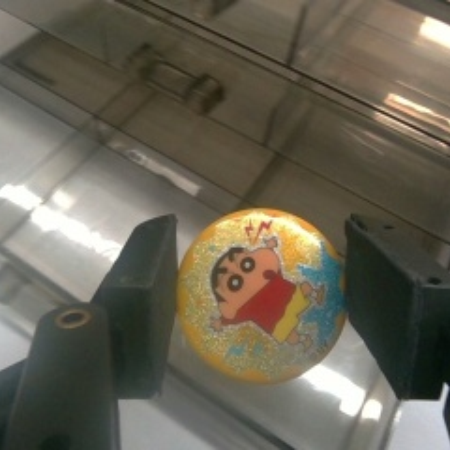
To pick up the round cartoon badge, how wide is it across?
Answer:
35 mm
